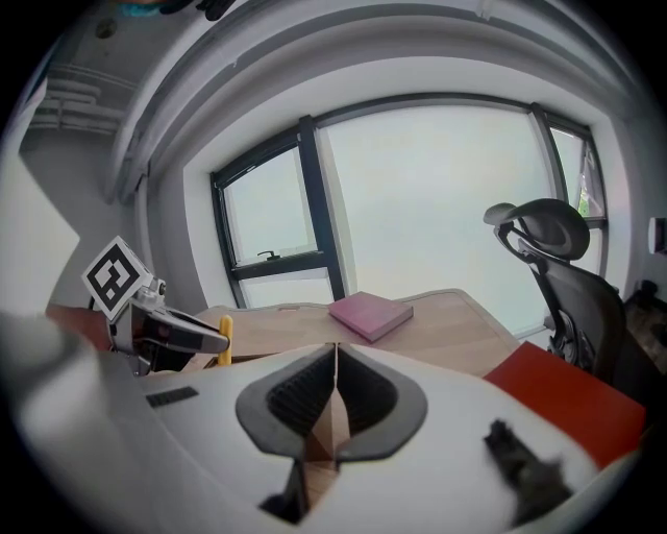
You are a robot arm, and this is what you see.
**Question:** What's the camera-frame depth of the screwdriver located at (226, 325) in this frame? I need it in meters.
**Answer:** approximately 0.180 m

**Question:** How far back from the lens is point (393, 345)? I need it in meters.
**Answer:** approximately 0.314 m

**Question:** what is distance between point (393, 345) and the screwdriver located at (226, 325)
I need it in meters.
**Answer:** approximately 0.318 m

